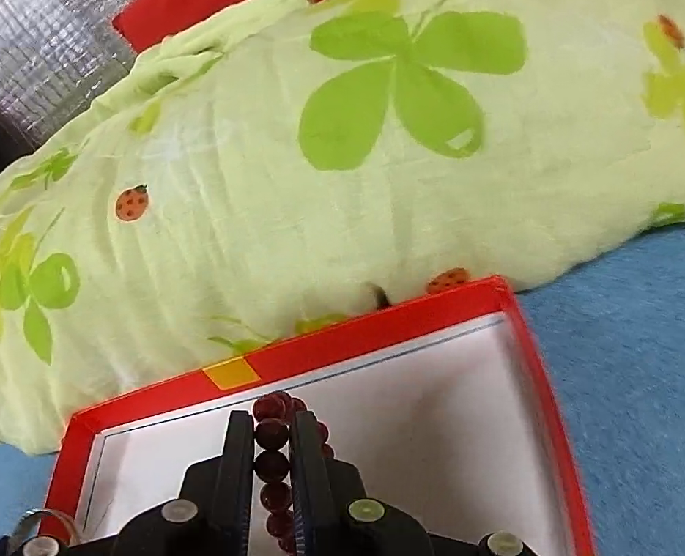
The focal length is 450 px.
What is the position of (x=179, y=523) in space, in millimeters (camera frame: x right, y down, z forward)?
(-27, 42, 65)

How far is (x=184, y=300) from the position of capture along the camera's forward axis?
191mm

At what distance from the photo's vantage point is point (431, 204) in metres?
0.164

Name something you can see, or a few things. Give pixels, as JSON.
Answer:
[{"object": "dark red bead bracelet", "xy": [275, 471]}]

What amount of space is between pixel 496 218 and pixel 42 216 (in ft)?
0.804

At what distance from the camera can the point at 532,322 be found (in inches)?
7.52

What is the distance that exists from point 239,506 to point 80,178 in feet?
0.743

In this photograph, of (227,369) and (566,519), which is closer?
(566,519)

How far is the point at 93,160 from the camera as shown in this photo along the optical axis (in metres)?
0.235

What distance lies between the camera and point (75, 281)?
196 millimetres

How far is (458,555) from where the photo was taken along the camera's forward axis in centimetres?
6.8

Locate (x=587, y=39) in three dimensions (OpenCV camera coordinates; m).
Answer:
(0.108, -0.101, 0.152)

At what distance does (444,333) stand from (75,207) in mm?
199

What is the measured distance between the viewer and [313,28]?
0.624 ft

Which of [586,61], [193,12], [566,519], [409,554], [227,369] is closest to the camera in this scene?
[409,554]

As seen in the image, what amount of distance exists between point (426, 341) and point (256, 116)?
0.122 meters

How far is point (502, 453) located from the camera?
15.6cm

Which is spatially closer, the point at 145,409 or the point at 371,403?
the point at 371,403
